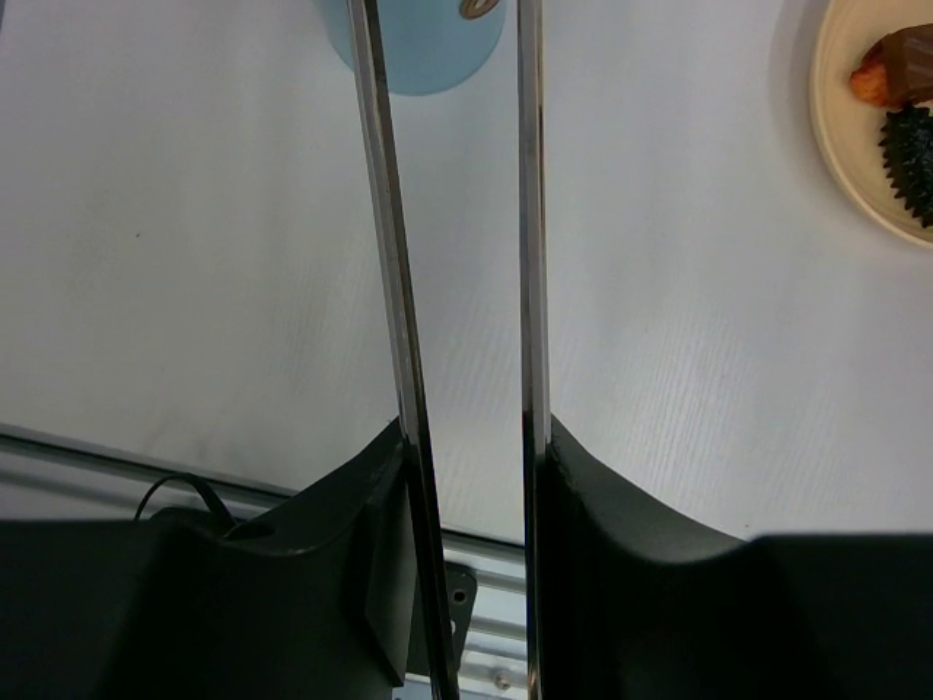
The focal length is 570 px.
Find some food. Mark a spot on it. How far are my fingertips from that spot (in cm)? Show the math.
Where the fingertips would meet: pixel (477, 424), depth ≈ 14.9 cm
Food: pixel (892, 76), depth ≈ 31.1 cm
Forward = object depth − fingertip depth = 31.1 − 14.9 = 16.2 cm
Right of the fingertips ≈ 23.0 cm
Down from the fingertips ≈ -17.1 cm
Total distance = √(forward² + right² + down²) = √(16.2² + 23.0² + (-17.1)²) = 32.9 cm
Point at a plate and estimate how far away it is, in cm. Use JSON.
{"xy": [847, 124], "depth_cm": 33.2}
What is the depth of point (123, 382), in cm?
33.7
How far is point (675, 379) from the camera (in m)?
0.348
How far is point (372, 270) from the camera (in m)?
0.337
